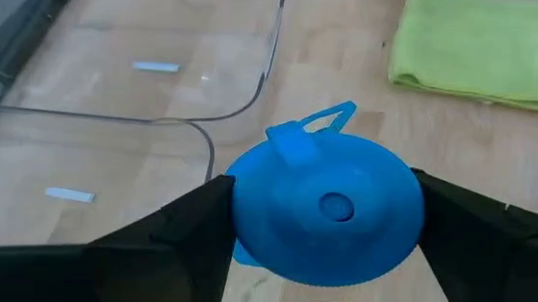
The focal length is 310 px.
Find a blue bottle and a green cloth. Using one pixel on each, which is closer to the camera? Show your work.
Blue bottle: pixel (328, 199), depth ≈ 8.0 cm
Green cloth: pixel (484, 48), depth ≈ 29.6 cm
Comparison: 8.0 < 29.6
Closer: blue bottle
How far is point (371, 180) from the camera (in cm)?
8.3
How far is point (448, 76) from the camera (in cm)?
28.5
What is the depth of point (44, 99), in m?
0.293
